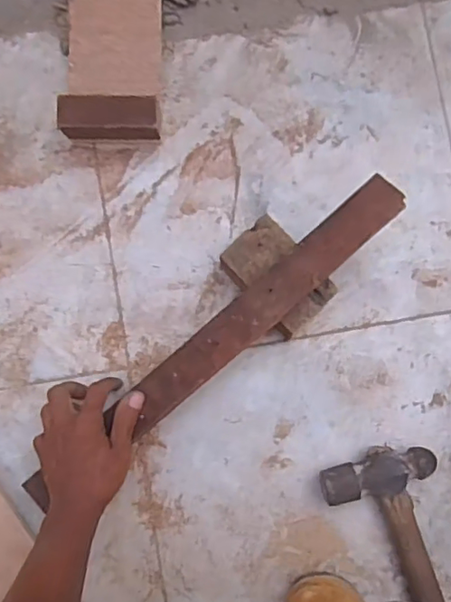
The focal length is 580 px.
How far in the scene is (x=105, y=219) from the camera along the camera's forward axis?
667 millimetres

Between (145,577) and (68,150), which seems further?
(68,150)

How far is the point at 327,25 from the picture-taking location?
0.706m

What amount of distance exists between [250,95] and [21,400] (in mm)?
427

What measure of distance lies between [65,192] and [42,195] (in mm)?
26

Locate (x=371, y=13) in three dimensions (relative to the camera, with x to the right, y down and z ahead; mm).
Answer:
(172, -329, 708)

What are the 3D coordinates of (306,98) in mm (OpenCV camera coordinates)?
(95, -225, 685)

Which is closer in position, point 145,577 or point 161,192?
point 145,577

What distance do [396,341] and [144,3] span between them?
465 millimetres

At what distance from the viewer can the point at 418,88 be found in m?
0.688

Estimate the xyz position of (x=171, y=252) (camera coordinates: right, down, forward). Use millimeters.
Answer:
(-58, -49, 653)

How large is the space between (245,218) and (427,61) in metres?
0.284

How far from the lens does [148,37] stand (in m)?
0.687

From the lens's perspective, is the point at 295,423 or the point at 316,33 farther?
the point at 316,33

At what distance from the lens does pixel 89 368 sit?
2.076ft

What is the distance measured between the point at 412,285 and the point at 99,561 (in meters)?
0.452

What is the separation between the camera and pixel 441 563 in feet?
1.873

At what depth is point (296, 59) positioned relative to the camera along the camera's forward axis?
2.285 feet

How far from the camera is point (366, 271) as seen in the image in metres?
0.639

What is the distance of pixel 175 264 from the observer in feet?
2.134

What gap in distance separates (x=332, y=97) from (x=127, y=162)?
24.4 cm
